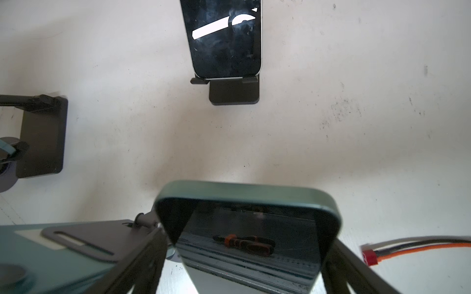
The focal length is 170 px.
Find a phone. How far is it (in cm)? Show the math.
Location: (223, 23)
Opposite edges: (188, 39), (261, 39)
Apparent size = 261 - 188 = 73 px
True size ≈ 7.1 cm
Depth = focal length · true size / apparent size = 170 · 7.1 / 73 = 16.5 cm
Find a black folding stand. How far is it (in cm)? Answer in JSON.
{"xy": [229, 91], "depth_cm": 23.8}
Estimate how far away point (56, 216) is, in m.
0.241
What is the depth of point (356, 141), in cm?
21.0
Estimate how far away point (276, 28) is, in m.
0.257
